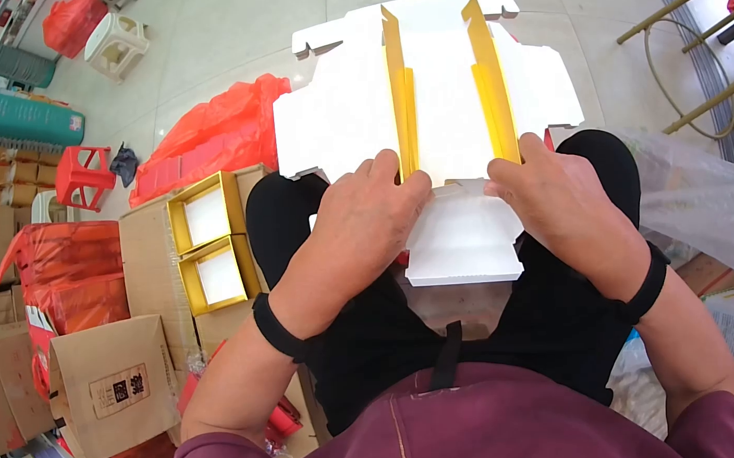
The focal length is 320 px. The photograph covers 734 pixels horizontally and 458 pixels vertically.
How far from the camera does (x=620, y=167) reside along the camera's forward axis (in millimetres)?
416

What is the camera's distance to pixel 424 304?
81.5cm

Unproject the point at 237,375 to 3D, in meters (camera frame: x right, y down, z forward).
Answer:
(-0.118, 0.128, 0.249)

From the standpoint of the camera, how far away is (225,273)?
2.067 ft

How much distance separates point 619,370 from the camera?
440mm

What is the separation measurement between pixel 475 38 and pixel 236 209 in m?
0.483

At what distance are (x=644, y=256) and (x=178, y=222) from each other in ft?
2.530

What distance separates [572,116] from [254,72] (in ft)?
3.087

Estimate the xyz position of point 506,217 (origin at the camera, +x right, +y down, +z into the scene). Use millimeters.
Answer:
(152, -14, 326)

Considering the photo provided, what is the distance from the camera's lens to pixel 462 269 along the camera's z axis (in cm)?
30.3

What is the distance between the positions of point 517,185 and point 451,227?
11.2 cm

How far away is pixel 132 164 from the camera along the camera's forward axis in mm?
1061

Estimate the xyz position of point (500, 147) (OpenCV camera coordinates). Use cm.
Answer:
(14.5, -9.1, 32.3)

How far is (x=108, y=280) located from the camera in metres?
0.659

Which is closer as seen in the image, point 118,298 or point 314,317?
point 314,317

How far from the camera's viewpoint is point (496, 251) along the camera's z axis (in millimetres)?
318

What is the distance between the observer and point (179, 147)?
0.856 m

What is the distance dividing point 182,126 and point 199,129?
0.433 feet

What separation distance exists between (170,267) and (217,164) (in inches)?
10.74
